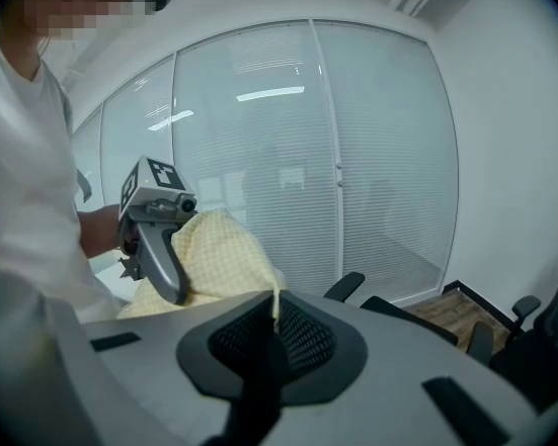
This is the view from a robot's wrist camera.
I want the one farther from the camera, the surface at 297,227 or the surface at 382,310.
the surface at 297,227
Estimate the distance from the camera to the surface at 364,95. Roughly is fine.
approximately 72 centimetres
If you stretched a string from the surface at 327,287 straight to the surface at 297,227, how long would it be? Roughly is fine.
approximately 52 centimetres
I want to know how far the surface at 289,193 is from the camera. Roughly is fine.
approximately 92 centimetres
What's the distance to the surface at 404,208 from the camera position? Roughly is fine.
approximately 87 centimetres
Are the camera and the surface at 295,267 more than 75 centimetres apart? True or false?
true
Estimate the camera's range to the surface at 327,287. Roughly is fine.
approximately 105 centimetres
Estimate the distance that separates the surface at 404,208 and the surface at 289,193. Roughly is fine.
approximately 81 centimetres
